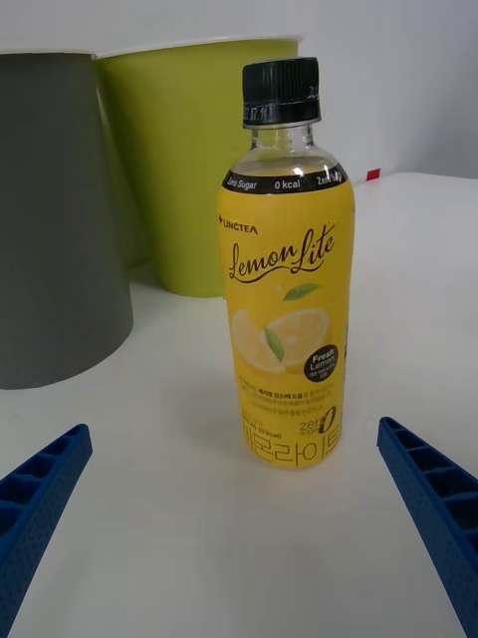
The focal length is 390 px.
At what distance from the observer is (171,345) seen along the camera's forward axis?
0.357 m

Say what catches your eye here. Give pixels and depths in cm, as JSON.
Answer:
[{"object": "bottle", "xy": [288, 288], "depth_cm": 16.8}]

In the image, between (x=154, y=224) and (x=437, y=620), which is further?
(x=154, y=224)

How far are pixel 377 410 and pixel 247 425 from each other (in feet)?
0.306

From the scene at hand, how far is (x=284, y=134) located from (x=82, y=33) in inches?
14.86

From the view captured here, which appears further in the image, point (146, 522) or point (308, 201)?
point (146, 522)

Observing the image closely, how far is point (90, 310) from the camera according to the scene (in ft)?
1.054

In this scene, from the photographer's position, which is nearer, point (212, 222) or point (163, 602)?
point (163, 602)

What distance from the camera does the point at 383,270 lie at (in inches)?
17.50

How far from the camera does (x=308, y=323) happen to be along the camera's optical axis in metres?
0.178

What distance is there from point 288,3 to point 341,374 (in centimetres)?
56.6

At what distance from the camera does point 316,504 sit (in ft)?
0.681

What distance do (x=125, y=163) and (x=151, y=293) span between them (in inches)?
5.56

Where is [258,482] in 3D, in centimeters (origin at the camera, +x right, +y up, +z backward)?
(1.2, -9.2, -22.3)

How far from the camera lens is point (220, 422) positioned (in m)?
0.268

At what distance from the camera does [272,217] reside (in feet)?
0.505

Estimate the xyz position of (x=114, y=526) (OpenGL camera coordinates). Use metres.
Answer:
(-0.067, -0.111, -0.209)

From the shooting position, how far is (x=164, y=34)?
448 millimetres
